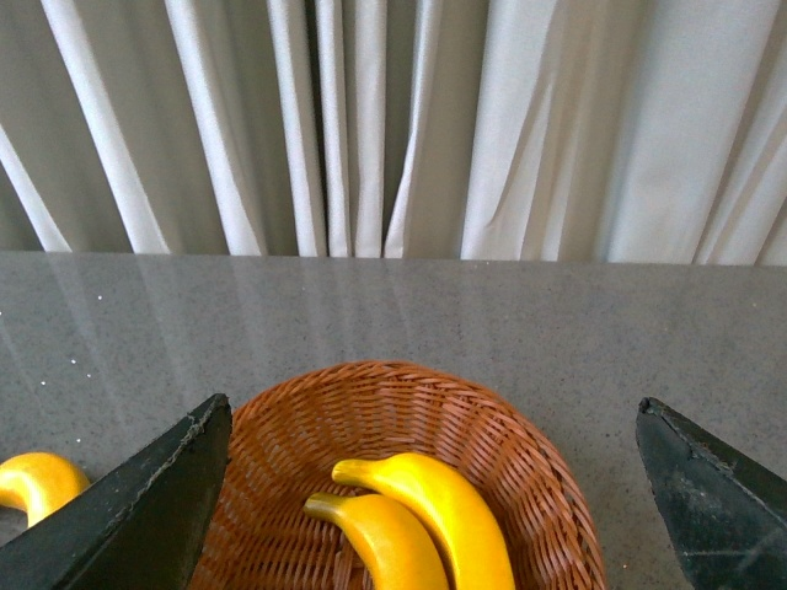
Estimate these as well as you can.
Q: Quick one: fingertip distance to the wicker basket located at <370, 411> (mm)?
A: Approx. 272 mm
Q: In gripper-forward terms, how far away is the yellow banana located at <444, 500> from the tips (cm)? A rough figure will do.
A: Approx. 11 cm
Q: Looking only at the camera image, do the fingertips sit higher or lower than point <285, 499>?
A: Higher
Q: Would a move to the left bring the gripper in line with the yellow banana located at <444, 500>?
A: No
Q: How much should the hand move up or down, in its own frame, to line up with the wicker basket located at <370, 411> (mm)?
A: Down by 184 mm
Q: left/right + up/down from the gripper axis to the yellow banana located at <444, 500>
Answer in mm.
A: Right by 21 mm / down by 171 mm
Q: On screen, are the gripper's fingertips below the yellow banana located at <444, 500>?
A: No
